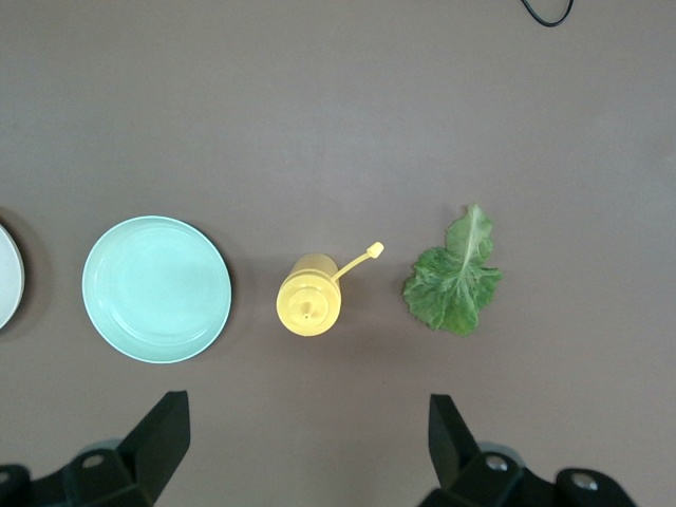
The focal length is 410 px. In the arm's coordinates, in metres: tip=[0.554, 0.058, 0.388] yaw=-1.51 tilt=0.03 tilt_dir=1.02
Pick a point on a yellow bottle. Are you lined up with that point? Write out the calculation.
Yellow bottle: at (308, 298)
Spot straight below the gripper: (332, 293)
Error right in the image ~ -0.022 m
Error up in the image ~ -0.004 m
Image right, in the arm's axes = (cos(yaw), sin(yaw)) = (cos(-1.51), sin(-1.51)) = (0.061, -0.998)
Image up, in the arm's axes = (-sin(yaw), cos(yaw)) = (0.998, 0.061)
Move = error right * image right + error up * image up = -0.022 * (0.061, -0.998) + (-0.004) * (0.998, 0.061) = (-0.005, 0.022) m
Target = tip + move = (0.554, 0.058) + (-0.005, 0.022) = (0.549, 0.080) m
Distance to move = sqrt((-0.005)**2 + 0.022**2) = 0.023 m
Lined up (within 0.02 m)? 0.023 >= 0.02, so no
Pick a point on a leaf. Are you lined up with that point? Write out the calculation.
Leaf: at (447, 290)
Spot straight below the gripper: (332, 293)
Error right in the image ~ 0.146 m
Error up in the image ~ -0.026 m
Image right, in the arm's axes = (cos(yaw), sin(yaw)) = (cos(-1.51), sin(-1.51)) = (0.061, -0.998)
Image up, in the arm's axes = (-sin(yaw), cos(yaw)) = (0.998, 0.061)
Move = error right * image right + error up * image up = 0.146 * (0.061, -0.998) + (-0.026) * (0.998, 0.061) = (-0.017, -0.147) m
Target = tip + move = (0.554, 0.058) + (-0.017, -0.147) = (0.537, -0.089) m
Distance to move = sqrt((-0.017)**2 + (-0.147)**2) = 0.148 m
Lined up (within 0.02 m)? 0.148 >= 0.02, so no
